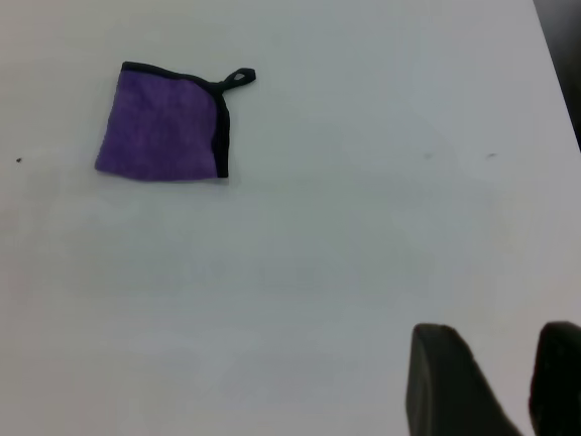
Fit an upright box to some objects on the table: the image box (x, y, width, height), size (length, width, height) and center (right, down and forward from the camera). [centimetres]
1. purple cloth: [95, 71, 123, 110], [10.4, 10.4, 1.9], [-11.6, -8.3, 55.8] cm

